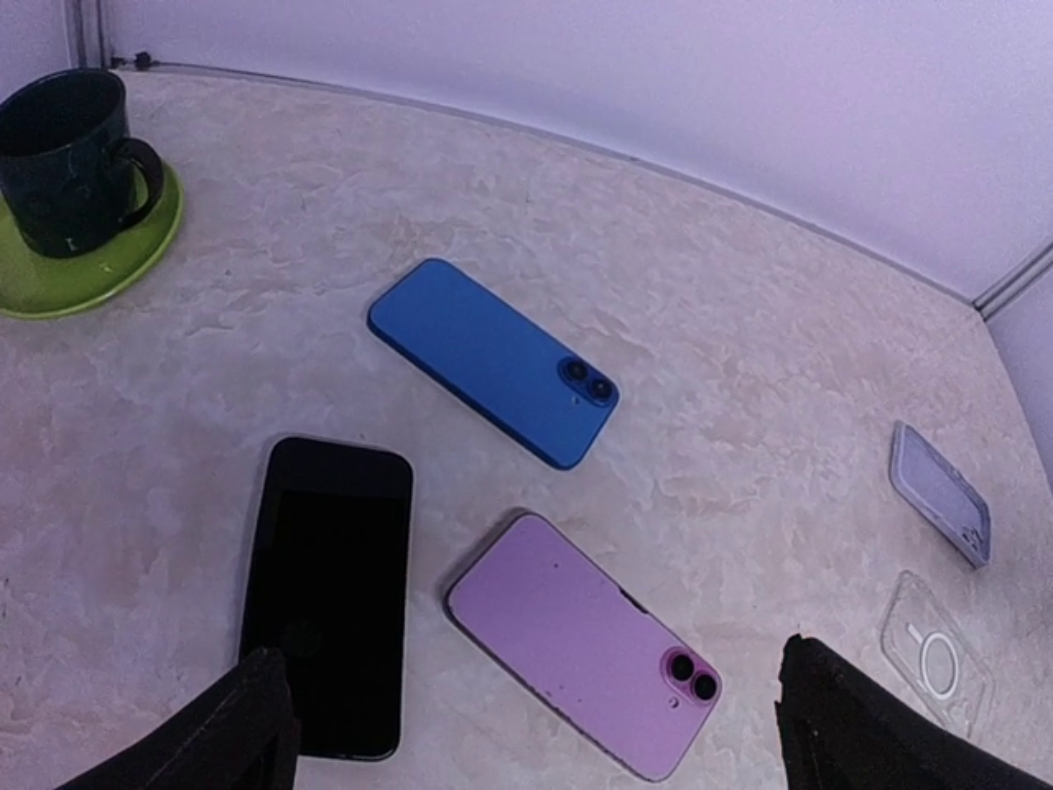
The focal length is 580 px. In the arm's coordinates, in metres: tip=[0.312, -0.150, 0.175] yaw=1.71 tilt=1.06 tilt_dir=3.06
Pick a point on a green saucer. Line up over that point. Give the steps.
Green saucer: pixel (41, 287)
Going straight down, the gripper lands at: (402, 704)
Error right in the image ≈ -0.240 m
Error up in the image ≈ 0.187 m
Image right, in the arm's axes = (cos(yaw), sin(yaw)) = (cos(1.71), sin(1.71)) = (-0.139, 0.990)
Image up, in the arm's axes = (-sin(yaw), cos(yaw)) = (-0.990, -0.139)
Move = error right × image right + error up × image up = -0.240 × (-0.139, 0.990) + 0.187 × (-0.990, -0.139) = (-0.152, -0.264) m
Target = tip + move = (0.312, -0.150) + (-0.152, -0.264) = (0.160, -0.414) m
Distance to move = √((-0.152)² + (-0.264)²) = 0.305 m
Already lined up (within 0.02 m)? 0.305 ≥ 0.02, so no
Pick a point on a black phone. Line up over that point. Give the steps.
Black phone: pixel (331, 550)
Going straight down, the gripper lands at: (402, 704)
Error right in the image ≈ -0.035 m
Error up in the image ≈ 0.067 m
Image right, in the arm's axes = (cos(yaw), sin(yaw)) = (cos(1.71), sin(1.71)) = (-0.139, 0.990)
Image up, in the arm's axes = (-sin(yaw), cos(yaw)) = (-0.990, -0.139)
Move = error right × image right + error up × image up = -0.035 × (-0.139, 0.990) + 0.067 × (-0.990, -0.139) = (-0.061, -0.044) m
Target = tip + move = (0.312, -0.150) + (-0.061, -0.044) = (0.251, -0.194) m
Distance to move = √((-0.061)² + (-0.044)²) = 0.075 m
Already lined up (within 0.02 m)? 0.075 ≥ 0.02, so no
